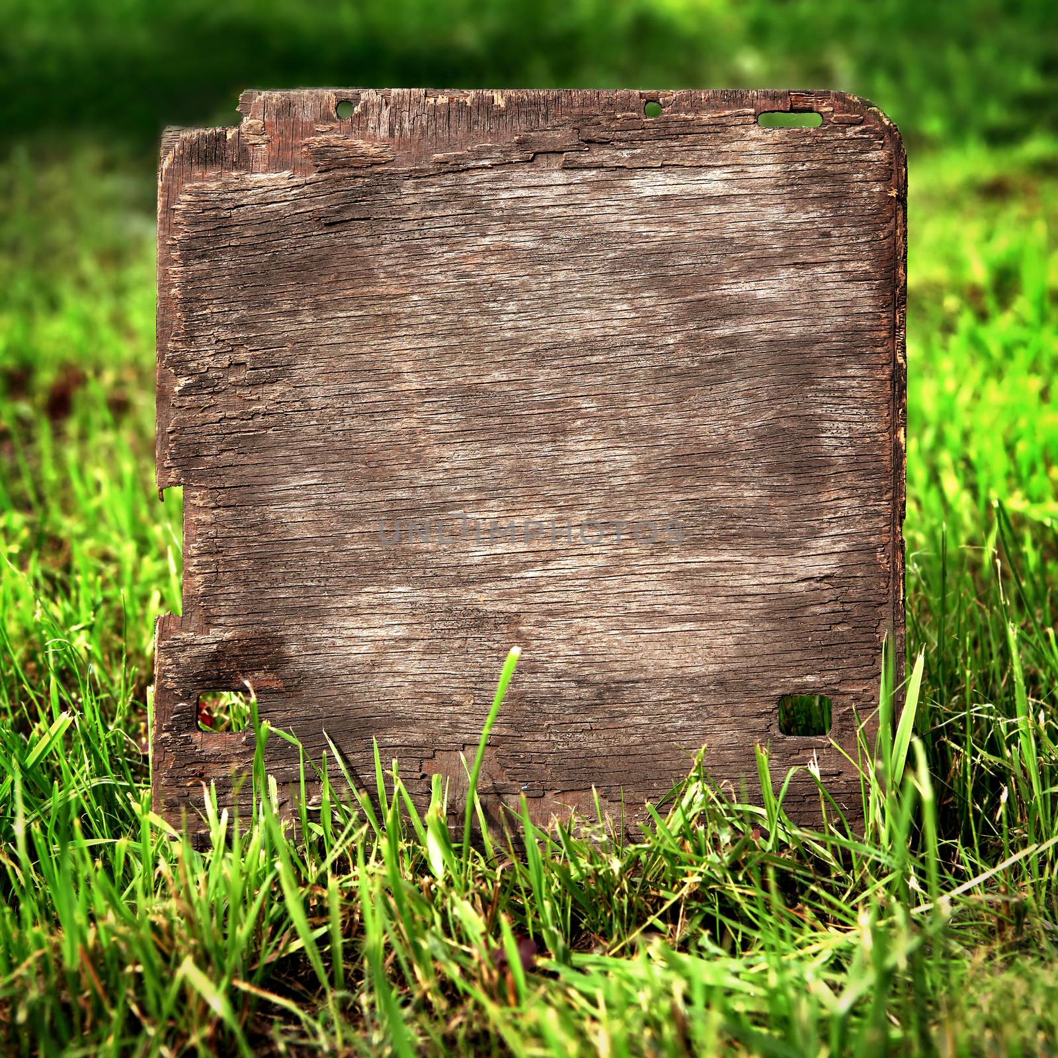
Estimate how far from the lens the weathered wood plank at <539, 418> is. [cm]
76.5 cm.
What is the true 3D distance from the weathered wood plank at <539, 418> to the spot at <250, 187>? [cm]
19.5 cm.
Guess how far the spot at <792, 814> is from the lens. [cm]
78.0 cm.
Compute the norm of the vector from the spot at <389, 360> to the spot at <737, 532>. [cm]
20.7 cm.
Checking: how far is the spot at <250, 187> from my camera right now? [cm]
76.0 cm.
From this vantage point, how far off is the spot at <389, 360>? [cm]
76.5 cm.
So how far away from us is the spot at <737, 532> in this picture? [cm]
76.8 cm.
